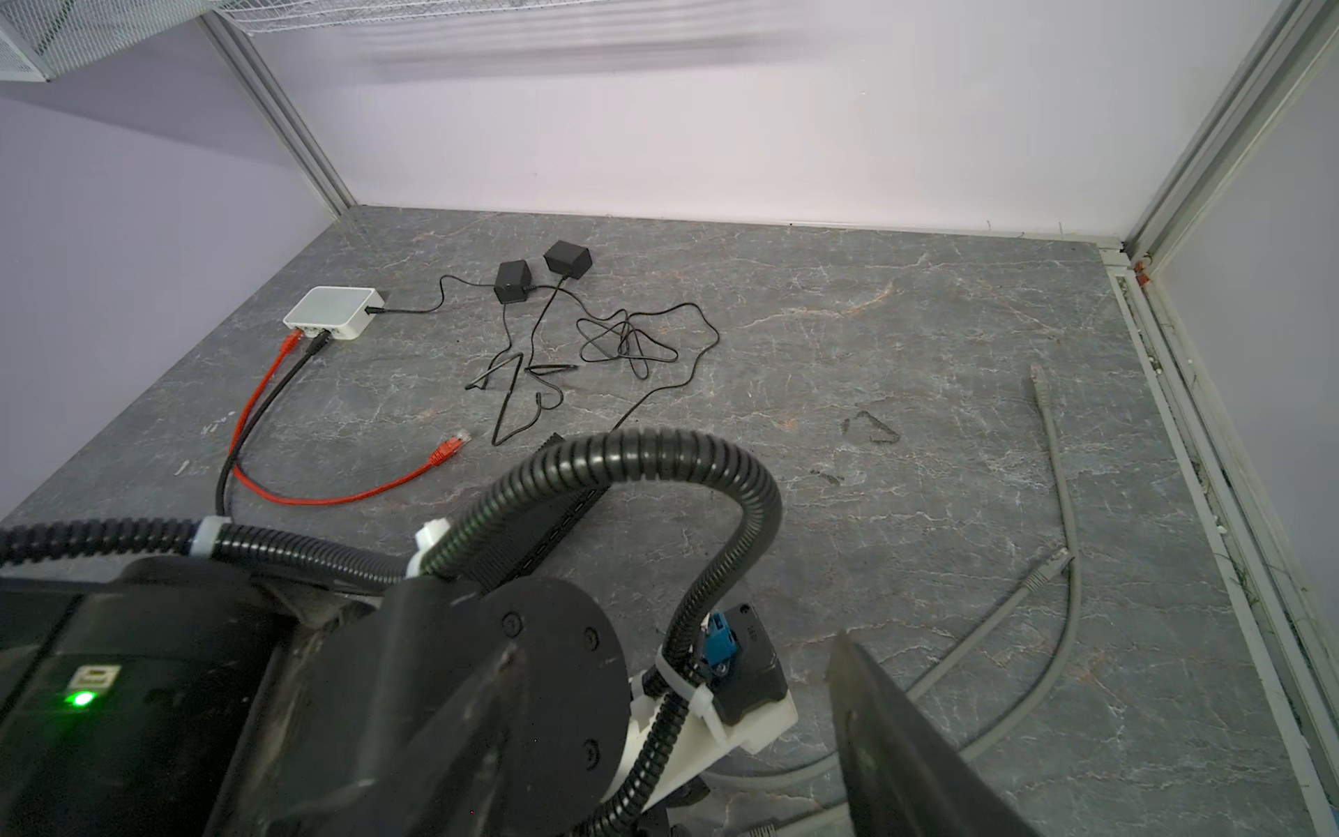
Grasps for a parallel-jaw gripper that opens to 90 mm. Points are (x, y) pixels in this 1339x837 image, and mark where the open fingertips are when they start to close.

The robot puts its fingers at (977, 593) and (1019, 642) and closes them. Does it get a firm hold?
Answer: Yes

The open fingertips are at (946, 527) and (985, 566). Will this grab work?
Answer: No

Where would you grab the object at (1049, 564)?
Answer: [[999, 577], [1038, 617]]

